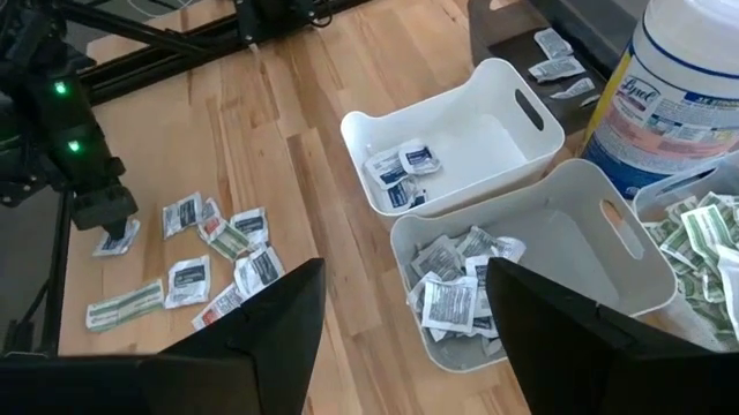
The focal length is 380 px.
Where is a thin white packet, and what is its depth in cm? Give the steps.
Position in the image: (188, 292)
Edge pixels: (169, 285), (211, 277)
Size in pixels = sqrt((211 - 169)**2 + (285 - 277)**2) = 43 px
Physical size ~ 5.1 cm
Distance = focal length * physical size / size in pixels = 380 * 5.1 / 43 = 45.1 cm
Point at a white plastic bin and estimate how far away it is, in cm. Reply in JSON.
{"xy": [491, 131], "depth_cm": 45.1}
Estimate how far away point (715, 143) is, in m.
0.281
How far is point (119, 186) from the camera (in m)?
0.409
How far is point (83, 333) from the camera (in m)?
0.422
